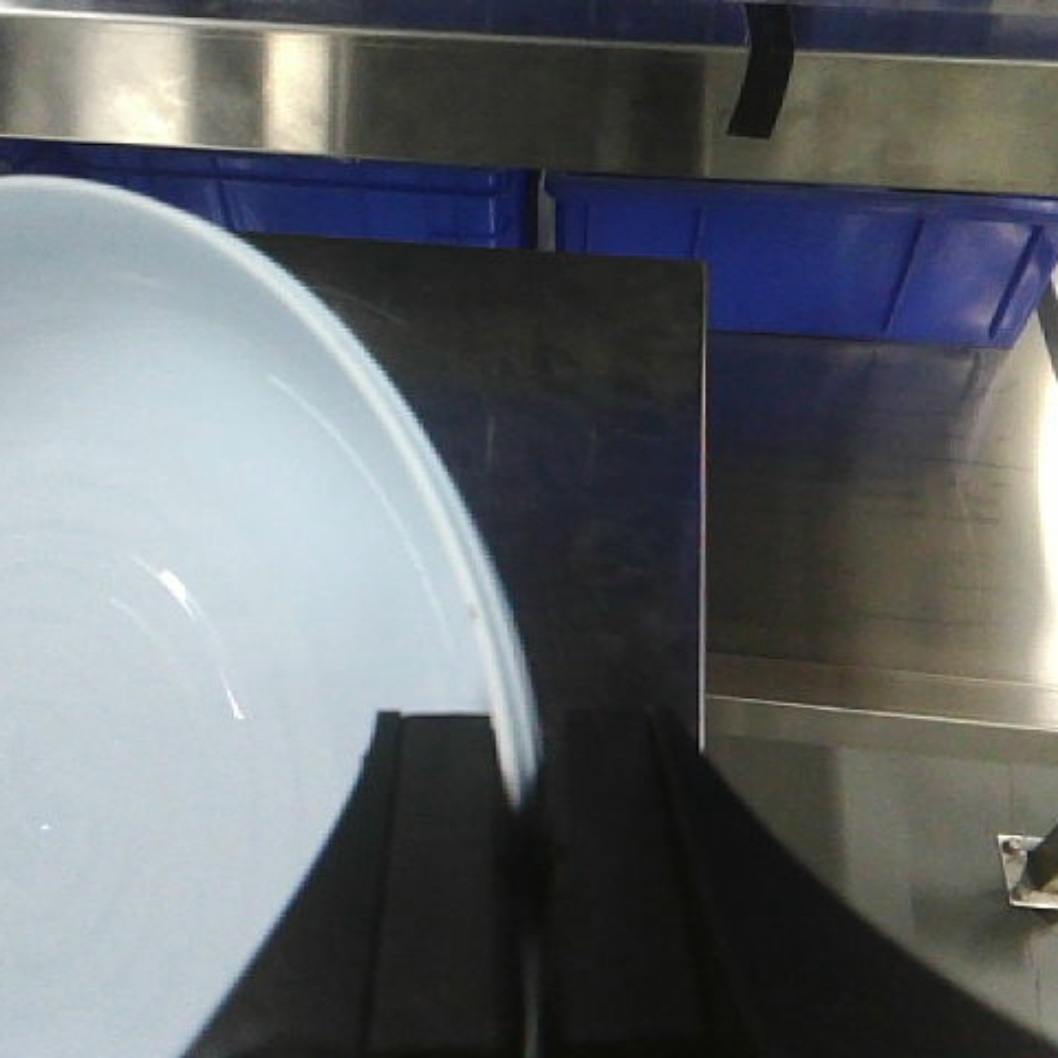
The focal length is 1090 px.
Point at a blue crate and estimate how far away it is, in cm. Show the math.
Position in the image: (840, 263)
Edges: (559, 248), (1050, 273)
Size in pixels = √((1050 − 559)² + (273 − 248)²) = 492 px
Actual size ≈ 44.9 cm
Distance from the camera = focal length × actual size ÷ size in pixels = 1090 × 44.9 ÷ 492 = 99.5 cm
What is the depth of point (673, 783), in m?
0.10
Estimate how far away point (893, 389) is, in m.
1.06
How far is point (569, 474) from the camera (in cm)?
42.5
